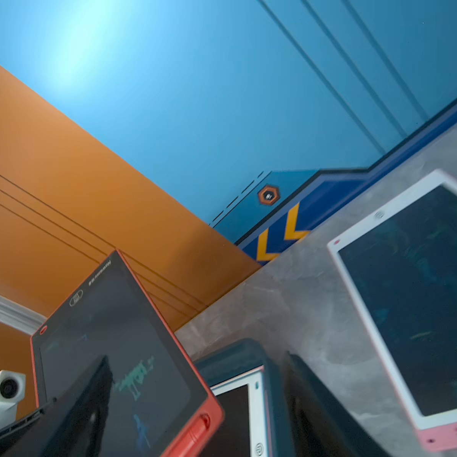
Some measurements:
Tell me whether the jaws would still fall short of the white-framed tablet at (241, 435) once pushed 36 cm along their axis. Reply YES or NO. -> NO
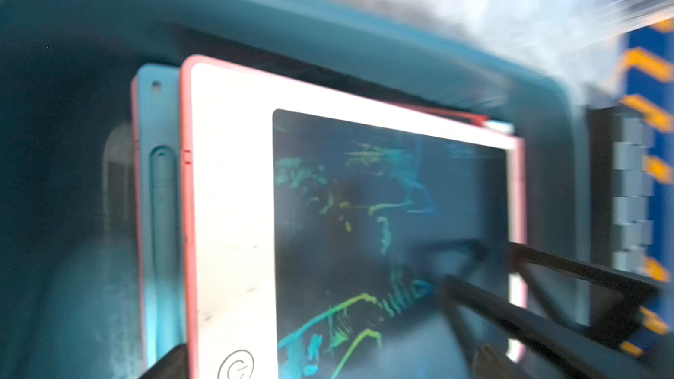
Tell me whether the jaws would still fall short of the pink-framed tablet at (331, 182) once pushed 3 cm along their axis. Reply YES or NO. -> YES
